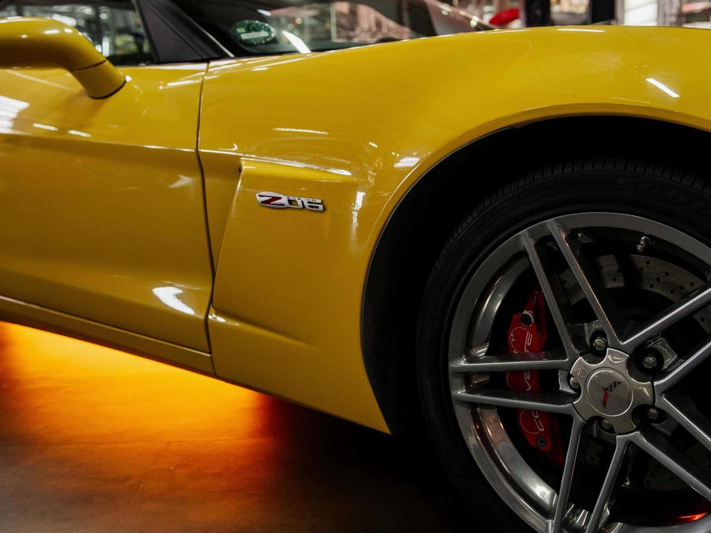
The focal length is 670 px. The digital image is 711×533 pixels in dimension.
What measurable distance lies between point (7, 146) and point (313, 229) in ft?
2.88

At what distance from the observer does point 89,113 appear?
54.8 inches

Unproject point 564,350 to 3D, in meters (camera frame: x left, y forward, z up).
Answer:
(-0.30, 0.95, -0.12)

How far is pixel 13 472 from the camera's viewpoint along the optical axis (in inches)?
58.3

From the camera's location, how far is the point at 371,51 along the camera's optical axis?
108 centimetres

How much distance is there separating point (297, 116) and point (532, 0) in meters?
8.11

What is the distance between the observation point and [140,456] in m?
1.53

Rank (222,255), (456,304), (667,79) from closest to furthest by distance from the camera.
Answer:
1. (667,79)
2. (456,304)
3. (222,255)

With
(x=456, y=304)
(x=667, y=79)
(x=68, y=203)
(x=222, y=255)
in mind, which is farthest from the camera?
(x=68, y=203)

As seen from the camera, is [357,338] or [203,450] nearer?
[357,338]

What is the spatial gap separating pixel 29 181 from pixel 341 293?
0.85 m

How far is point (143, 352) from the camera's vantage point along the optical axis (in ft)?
4.62

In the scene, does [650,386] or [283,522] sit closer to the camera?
[650,386]

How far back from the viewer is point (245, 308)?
1.19 metres

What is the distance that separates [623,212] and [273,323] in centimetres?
61

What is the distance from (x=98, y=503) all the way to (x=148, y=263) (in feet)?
1.55

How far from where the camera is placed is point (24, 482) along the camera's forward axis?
4.71 ft

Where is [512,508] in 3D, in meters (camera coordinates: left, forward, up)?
(-0.24, 1.00, -0.36)

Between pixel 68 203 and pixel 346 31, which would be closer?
pixel 68 203

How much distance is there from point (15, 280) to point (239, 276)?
2.41ft

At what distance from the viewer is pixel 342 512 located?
1258mm

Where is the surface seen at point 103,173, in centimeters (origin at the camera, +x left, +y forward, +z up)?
(50, 135, 19)

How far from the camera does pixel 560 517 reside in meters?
0.95
